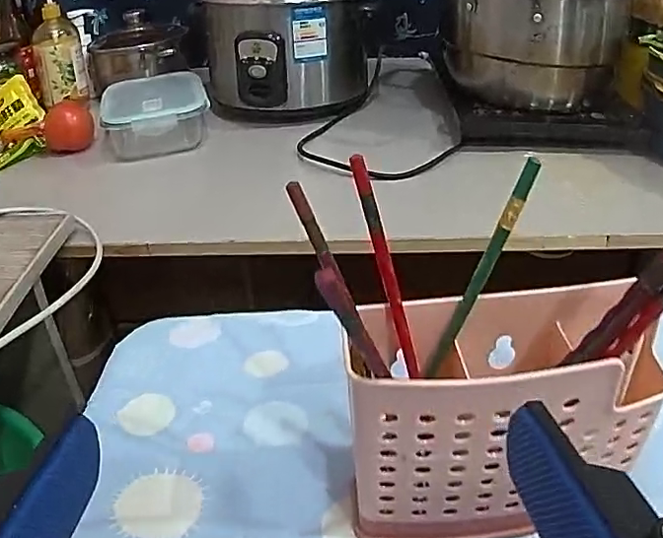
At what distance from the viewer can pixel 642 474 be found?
37.4cm

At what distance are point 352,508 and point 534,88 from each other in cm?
58.2

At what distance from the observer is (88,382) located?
77.7 cm

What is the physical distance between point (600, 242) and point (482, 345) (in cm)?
32.0

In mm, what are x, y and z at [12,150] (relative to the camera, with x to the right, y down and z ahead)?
(-465, -171, 786)

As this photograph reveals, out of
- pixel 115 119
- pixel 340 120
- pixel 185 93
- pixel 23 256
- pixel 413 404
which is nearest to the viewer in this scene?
pixel 413 404

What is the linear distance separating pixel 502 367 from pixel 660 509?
0.529 ft

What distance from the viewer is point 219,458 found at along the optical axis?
1.380ft

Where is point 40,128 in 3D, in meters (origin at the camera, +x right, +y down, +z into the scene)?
(-0.429, -0.206, 0.808)

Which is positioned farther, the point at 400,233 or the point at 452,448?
the point at 400,233

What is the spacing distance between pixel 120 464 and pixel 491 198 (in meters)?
0.47

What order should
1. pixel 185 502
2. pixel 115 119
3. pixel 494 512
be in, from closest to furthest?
pixel 494 512 → pixel 185 502 → pixel 115 119

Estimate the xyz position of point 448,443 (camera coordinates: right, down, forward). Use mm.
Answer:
(61, 91, 301)

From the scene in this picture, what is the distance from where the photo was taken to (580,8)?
0.65 meters

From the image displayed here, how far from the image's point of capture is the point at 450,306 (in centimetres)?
32.9

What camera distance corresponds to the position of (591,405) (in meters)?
0.29

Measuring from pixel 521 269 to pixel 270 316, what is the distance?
28.3 cm

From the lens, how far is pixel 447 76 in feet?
2.85

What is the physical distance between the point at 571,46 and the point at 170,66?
0.64 metres

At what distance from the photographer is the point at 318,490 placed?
0.39 meters

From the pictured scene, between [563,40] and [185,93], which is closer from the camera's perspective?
[563,40]

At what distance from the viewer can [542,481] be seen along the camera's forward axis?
0.319ft

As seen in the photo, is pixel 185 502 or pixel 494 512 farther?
pixel 185 502
